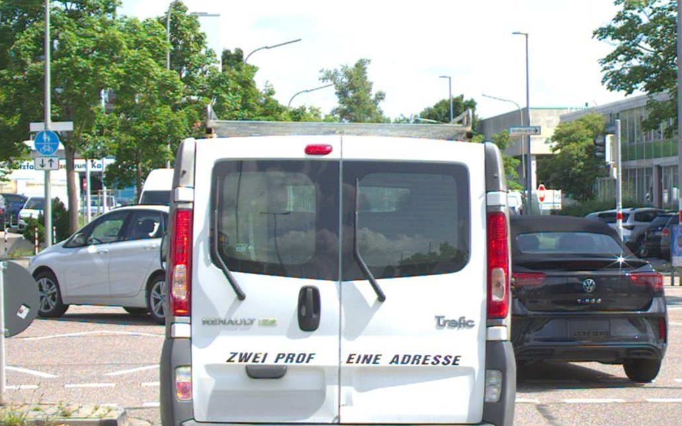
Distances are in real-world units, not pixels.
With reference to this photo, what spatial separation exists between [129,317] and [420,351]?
1960cm

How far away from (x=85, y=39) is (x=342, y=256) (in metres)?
44.6

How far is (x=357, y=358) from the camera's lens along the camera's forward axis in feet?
37.0

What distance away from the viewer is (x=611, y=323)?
64.9ft

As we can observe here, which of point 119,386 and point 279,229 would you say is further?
point 119,386

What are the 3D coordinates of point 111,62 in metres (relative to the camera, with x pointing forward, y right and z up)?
(54.97, -5.54, 3.60)

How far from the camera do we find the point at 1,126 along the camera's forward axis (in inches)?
2620

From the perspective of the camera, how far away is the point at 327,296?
11.3 metres

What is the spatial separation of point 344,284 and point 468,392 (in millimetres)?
829

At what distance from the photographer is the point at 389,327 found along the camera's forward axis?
11.3m

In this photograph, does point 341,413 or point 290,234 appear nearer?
point 341,413

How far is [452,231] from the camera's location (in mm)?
13503

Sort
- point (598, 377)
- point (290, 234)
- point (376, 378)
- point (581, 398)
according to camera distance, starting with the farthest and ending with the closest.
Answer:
1. point (598, 377)
2. point (581, 398)
3. point (290, 234)
4. point (376, 378)

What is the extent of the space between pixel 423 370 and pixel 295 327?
0.67m

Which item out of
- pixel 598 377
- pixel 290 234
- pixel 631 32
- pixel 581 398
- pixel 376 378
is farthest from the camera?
pixel 631 32

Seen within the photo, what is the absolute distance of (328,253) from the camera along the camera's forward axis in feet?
44.2

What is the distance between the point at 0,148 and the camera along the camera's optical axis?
221 ft

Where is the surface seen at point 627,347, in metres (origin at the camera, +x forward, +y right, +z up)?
(19.63, 2.49, -1.16)

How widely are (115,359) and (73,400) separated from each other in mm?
5455

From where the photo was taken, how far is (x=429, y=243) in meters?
13.6

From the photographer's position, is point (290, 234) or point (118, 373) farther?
point (118, 373)

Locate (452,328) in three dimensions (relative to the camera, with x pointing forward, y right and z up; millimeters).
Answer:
(11309, 556, -574)

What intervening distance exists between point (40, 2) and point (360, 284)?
4599 cm
